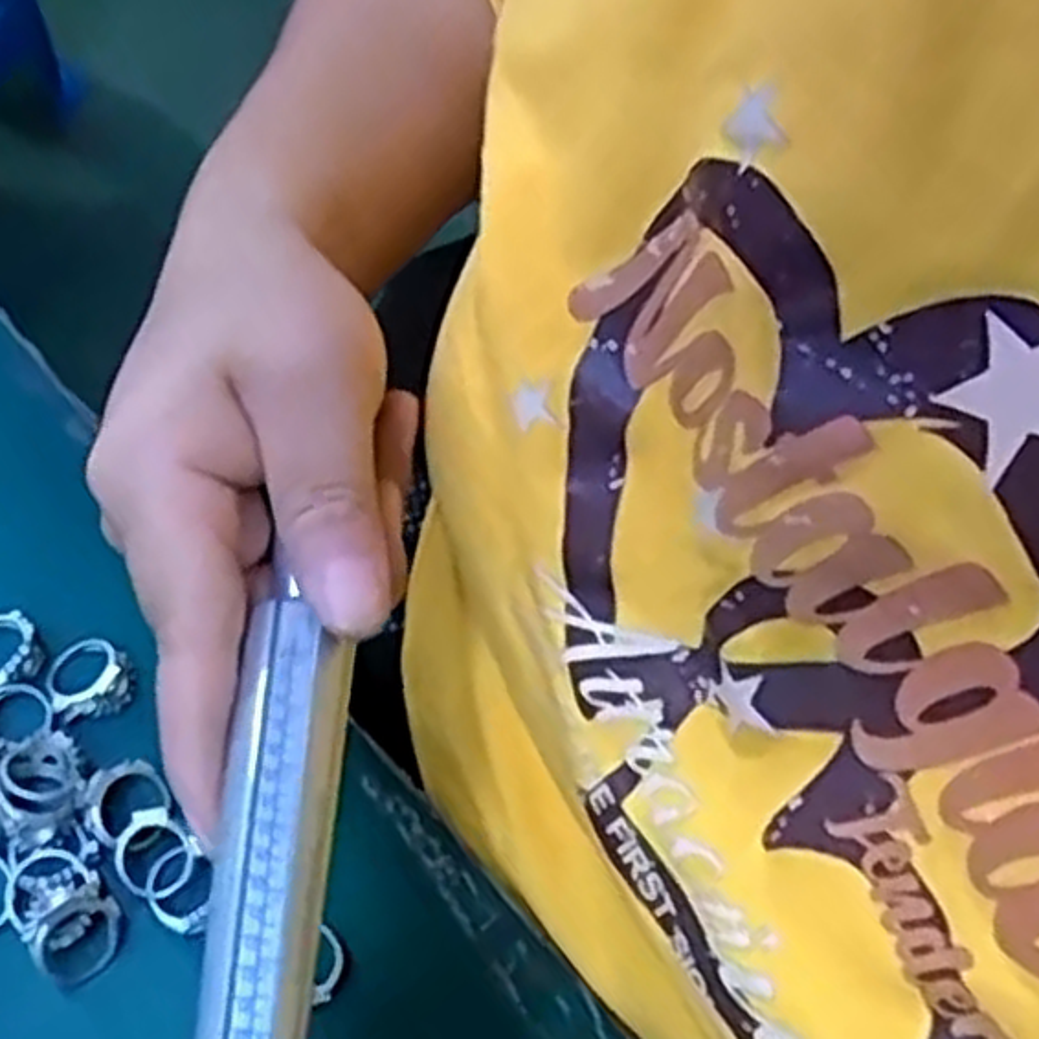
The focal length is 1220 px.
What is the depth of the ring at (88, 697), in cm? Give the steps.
Opposite edges: (45, 681), (132, 681)
True span: about 2.4 cm
Apparent span = 132 - 45 = 87 px
Distance from the camera = focal length * true span / apparent span = 1220 * 2.4 / 87 = 33.7 cm
